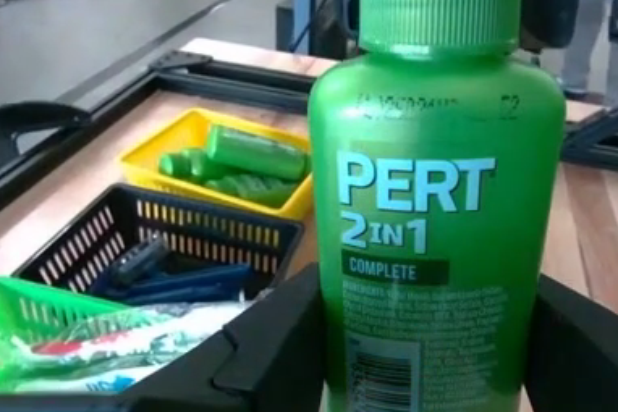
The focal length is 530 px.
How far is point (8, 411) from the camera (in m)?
0.035
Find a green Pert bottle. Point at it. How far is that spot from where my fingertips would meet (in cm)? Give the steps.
Where the fingertips would meet: pixel (421, 300), depth ≈ 11.0 cm
Green Pert bottle: pixel (435, 115), depth ≈ 7.2 cm
Ahead = object depth - fingertip depth = 7.2 - 11.0 = -3.8 cm
Right of the fingertips ≈ -0.1 cm
Down from the fingertips ≈ -3.2 cm
Distance = √(ahead² + right² + down²) = √((-3.8)² + (-0.1)² + (-3.2)²) = 5.0 cm
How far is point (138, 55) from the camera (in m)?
2.944
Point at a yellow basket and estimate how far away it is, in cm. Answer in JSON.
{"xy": [183, 133], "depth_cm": 47.9}
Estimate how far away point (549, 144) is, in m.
0.078
